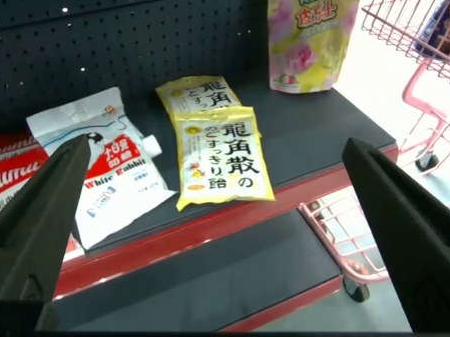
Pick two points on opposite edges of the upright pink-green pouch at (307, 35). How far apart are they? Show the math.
True size ≈ 14.6 cm
Endpoints: (269, 35), (350, 35)
Size in pixels = 350 − 269 = 81 px
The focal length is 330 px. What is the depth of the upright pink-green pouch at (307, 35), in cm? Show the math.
Distance from the camera = focal length × true size ÷ size in pixels = 330 × 14.6 ÷ 81 = 59.5 cm
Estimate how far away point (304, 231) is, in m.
0.853
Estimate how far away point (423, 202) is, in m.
0.095
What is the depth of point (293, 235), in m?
0.847
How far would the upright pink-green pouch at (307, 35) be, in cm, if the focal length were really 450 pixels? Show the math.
Distance from the camera = focal length × true size ÷ size in pixels = 450 × 14.6 ÷ 81 = 81.1 cm
